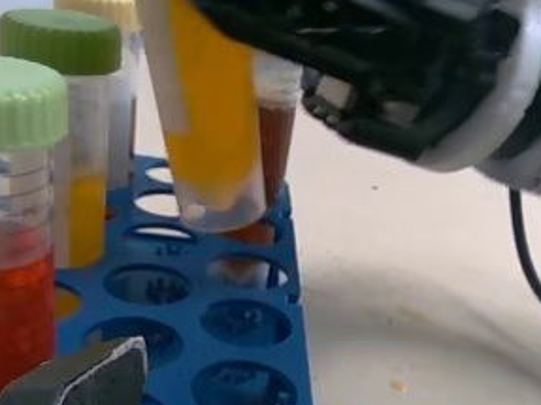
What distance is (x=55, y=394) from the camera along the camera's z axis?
0.074m

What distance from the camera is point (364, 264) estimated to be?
373mm

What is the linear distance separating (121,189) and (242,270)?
2.79 inches

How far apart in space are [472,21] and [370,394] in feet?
0.462

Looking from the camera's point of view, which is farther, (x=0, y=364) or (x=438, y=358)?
(x=438, y=358)

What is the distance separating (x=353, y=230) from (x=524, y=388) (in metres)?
0.147

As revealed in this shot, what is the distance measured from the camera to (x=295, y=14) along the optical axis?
0.195m

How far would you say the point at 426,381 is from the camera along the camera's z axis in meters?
0.285

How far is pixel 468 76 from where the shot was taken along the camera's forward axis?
0.210m

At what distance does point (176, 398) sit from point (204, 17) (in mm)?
96

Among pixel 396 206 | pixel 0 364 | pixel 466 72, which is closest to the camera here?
pixel 0 364

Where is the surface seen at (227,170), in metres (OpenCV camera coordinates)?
(-0.013, -0.009, 0.224)

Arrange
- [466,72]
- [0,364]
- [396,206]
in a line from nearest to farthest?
[0,364], [466,72], [396,206]

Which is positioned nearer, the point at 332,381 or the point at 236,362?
the point at 236,362

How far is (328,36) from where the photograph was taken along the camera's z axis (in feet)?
0.652

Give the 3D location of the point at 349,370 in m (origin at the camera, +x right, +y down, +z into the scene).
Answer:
(0.031, 0.065, 0.284)

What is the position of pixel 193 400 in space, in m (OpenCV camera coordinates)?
(-0.019, 0.049, 0.181)

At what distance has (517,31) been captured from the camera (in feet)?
0.647

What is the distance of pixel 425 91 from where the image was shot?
0.213m

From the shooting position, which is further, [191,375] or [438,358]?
[438,358]

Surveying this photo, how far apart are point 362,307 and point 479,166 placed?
9.8cm

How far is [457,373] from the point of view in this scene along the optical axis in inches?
11.50

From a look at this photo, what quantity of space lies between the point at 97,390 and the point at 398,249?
325 mm
